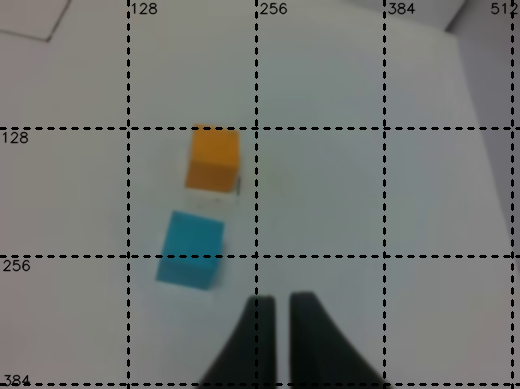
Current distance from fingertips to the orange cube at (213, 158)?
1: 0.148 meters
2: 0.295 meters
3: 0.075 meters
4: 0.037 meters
2: 0.295 meters
